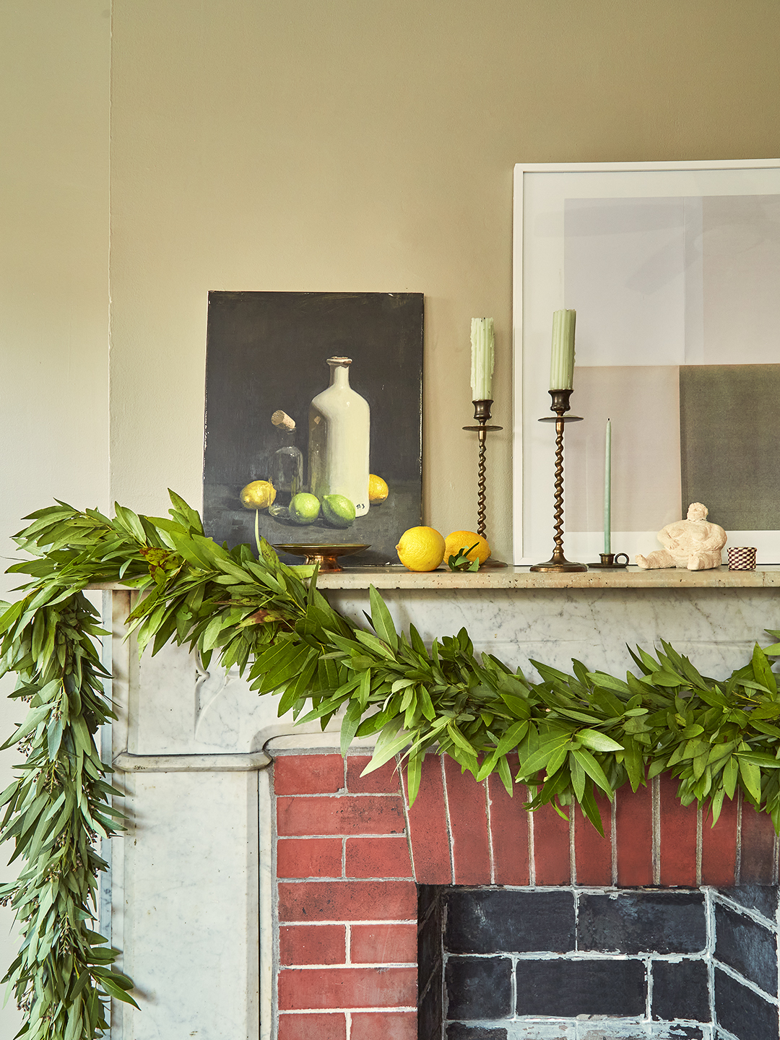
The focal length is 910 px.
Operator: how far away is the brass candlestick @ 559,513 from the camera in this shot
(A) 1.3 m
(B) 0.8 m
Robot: (A)
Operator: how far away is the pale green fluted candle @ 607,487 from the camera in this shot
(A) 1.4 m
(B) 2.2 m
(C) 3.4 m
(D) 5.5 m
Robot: (A)
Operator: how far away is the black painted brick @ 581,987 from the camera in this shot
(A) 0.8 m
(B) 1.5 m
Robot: (B)
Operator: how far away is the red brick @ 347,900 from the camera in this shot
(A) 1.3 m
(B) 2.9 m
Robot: (A)
